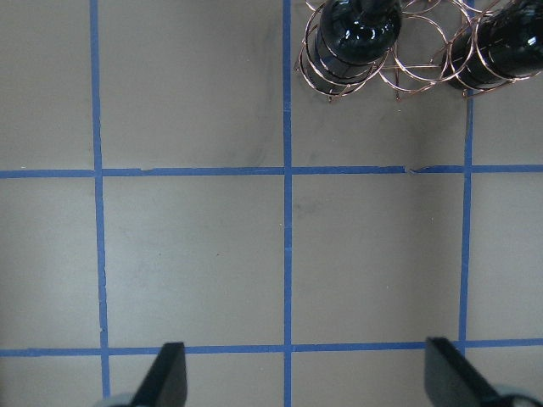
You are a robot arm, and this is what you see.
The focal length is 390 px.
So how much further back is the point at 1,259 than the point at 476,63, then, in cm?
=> 10.1
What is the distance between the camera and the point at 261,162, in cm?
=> 51.4
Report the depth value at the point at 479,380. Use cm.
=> 11.3
